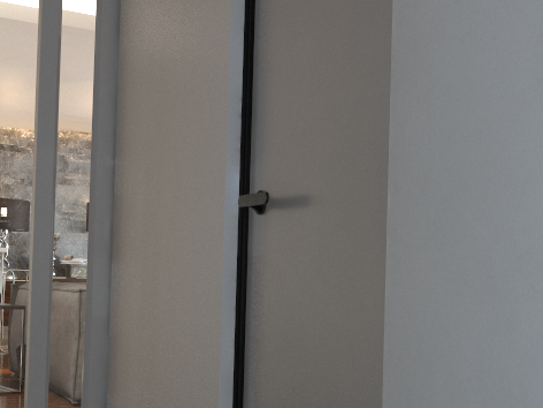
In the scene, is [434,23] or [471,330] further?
[434,23]

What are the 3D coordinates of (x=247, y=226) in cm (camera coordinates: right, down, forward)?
(-6, 6, 253)

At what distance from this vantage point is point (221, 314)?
8.27 ft

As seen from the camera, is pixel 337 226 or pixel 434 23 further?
pixel 337 226

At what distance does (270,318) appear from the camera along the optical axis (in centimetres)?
237

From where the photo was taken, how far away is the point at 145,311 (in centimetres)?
312

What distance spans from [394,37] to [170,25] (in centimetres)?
168

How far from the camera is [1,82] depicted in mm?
9361

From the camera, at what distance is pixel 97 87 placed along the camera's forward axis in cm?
355

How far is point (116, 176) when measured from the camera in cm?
351

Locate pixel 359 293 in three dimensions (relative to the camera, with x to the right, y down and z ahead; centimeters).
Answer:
(17, 18, 199)

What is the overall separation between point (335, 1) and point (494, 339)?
1.14 metres

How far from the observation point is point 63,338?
3440 millimetres

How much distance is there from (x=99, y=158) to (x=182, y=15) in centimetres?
78

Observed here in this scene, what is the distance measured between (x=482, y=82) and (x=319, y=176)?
952 mm

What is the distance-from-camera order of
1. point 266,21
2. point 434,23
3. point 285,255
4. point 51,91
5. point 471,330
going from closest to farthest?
point 471,330 < point 434,23 < point 285,255 < point 266,21 < point 51,91

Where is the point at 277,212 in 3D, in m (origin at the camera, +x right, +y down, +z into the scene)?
(0.02, 0.02, 2.37)

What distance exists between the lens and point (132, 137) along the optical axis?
3.35 meters

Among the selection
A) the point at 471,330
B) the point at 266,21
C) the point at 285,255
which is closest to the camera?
the point at 471,330

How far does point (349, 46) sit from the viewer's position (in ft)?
6.86

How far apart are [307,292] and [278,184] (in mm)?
300

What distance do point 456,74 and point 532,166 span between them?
21cm
